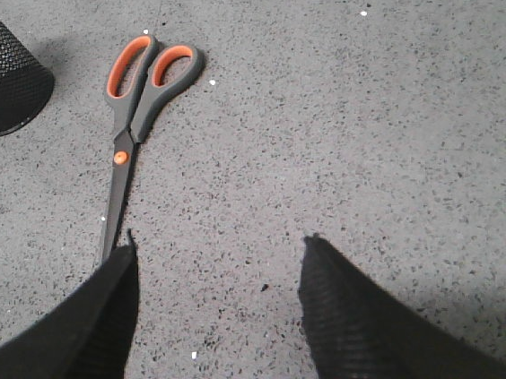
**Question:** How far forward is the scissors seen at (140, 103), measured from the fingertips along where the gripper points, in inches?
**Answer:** 8.9

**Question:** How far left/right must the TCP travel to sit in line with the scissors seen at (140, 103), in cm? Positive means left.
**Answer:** +5.9

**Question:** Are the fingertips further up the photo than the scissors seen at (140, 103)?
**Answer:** no

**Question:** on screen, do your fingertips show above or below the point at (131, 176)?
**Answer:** below

